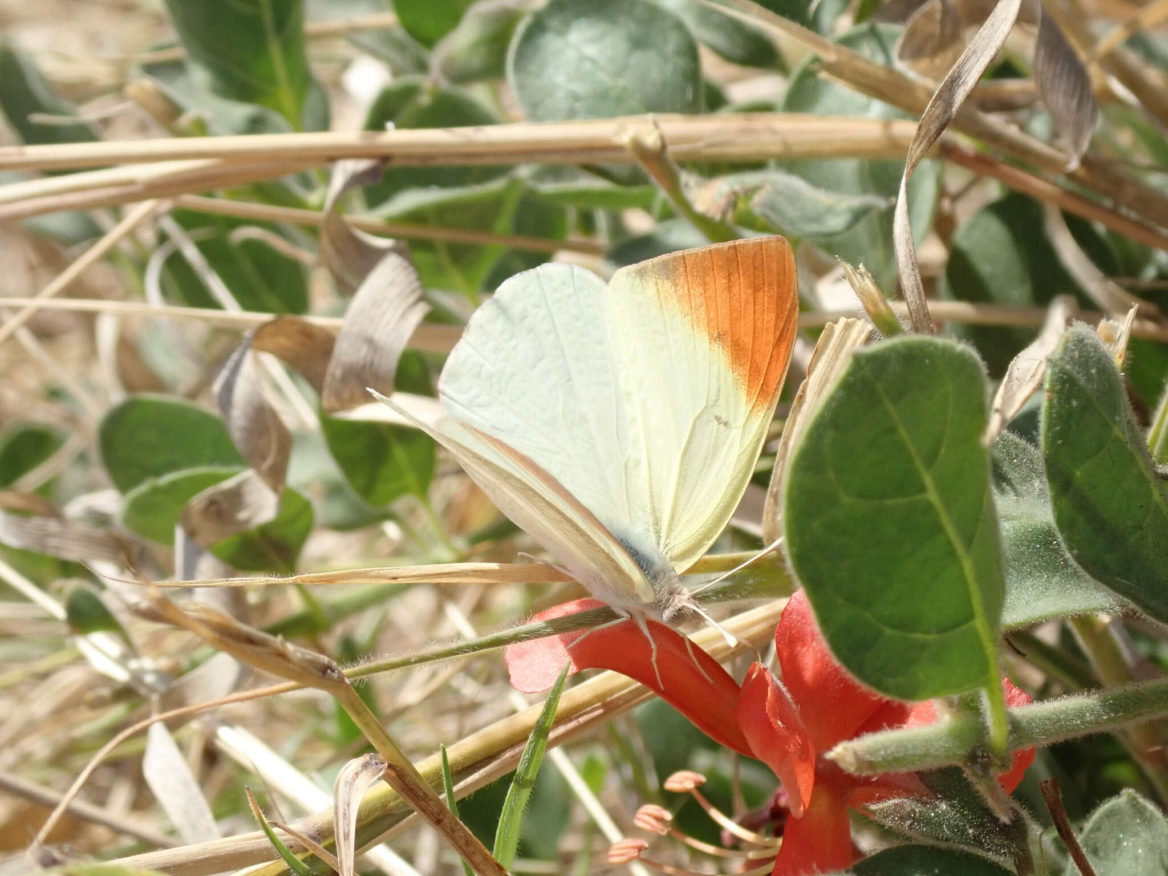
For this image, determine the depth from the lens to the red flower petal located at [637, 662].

About 4.5 inches from the camera.

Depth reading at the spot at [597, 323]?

Roughly 5.2 inches from the viewpoint.

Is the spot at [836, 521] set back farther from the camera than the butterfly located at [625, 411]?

no

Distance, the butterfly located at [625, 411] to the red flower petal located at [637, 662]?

My estimate is 0.9 inches.

